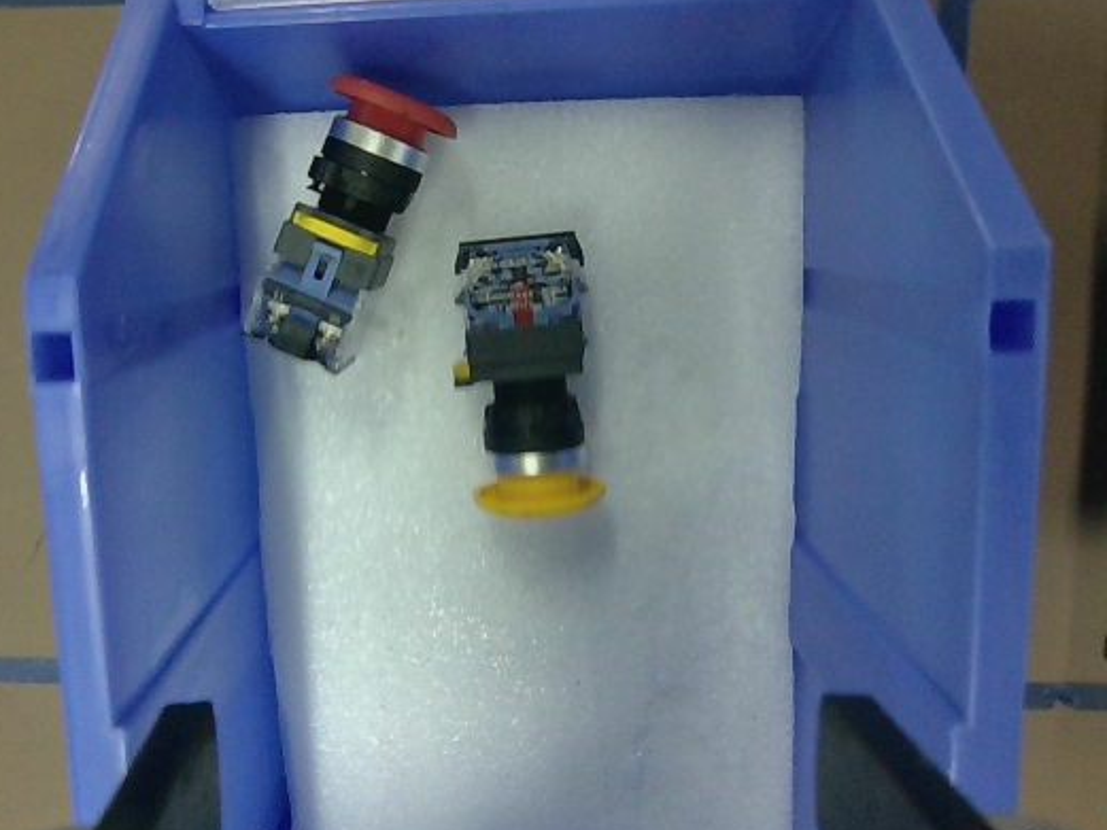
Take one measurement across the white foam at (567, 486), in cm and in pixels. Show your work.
Real size ≈ 17.0 cm
Edges: (262, 486), (791, 486)
Size in pixels = 791 - 262 = 529 px
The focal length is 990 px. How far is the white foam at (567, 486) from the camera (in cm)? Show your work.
Distance = focal length * real size / size in pixels = 990 * 17.0 / 529 = 31.8 cm
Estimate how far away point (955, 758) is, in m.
0.212
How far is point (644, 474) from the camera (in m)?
0.315
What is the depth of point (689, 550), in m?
0.318
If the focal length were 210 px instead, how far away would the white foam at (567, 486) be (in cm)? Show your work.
Distance = focal length * real size / size in pixels = 210 * 17.0 / 529 = 6.7 cm
